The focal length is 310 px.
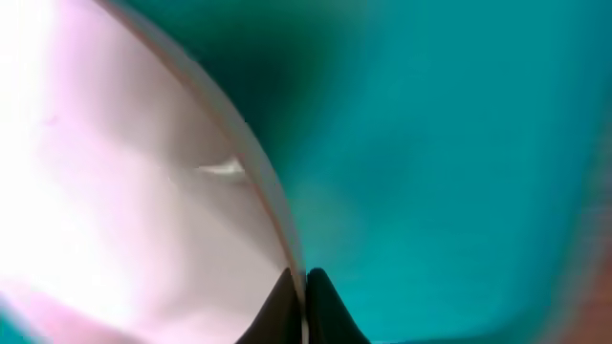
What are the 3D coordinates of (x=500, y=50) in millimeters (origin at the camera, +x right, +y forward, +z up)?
(90, 140, 55)

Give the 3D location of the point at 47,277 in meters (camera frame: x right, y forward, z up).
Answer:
(-0.129, 0.154, -0.054)

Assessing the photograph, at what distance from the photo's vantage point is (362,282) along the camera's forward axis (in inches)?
7.46

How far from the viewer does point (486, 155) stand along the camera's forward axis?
160mm

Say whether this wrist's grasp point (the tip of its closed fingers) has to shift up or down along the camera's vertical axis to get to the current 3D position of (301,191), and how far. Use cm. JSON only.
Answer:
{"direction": "up", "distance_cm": 2.4}

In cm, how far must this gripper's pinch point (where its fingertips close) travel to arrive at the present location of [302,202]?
7.5

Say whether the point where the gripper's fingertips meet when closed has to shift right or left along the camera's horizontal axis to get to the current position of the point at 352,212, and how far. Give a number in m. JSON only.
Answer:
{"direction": "right", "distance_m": 0.027}

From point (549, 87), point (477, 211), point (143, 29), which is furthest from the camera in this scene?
point (477, 211)

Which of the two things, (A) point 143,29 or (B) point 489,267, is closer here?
(A) point 143,29

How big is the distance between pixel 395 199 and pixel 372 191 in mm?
14

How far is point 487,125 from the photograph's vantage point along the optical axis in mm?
154

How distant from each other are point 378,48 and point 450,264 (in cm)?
13.4

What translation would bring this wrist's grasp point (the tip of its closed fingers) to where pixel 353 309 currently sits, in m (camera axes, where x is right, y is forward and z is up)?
(0.032, 0.103, -0.054)

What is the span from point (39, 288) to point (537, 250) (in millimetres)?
276

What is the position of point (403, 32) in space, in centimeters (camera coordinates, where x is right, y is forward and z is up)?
(4.4, 13.7, 6.1)

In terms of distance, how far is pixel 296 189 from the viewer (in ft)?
0.539

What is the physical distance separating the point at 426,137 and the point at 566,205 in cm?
9.7

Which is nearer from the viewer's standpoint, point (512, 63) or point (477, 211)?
point (512, 63)

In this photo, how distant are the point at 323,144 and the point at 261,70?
0.151 feet

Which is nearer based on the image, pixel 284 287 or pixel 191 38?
pixel 284 287

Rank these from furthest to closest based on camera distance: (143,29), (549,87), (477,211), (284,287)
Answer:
1. (477,211)
2. (549,87)
3. (143,29)
4. (284,287)

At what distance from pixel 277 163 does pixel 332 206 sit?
38mm

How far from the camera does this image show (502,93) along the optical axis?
0.148 meters

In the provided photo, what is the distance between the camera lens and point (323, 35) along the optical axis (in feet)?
0.446

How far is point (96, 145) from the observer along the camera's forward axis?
0.135m

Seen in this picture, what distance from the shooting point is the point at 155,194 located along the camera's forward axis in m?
0.139

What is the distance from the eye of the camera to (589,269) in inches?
7.70
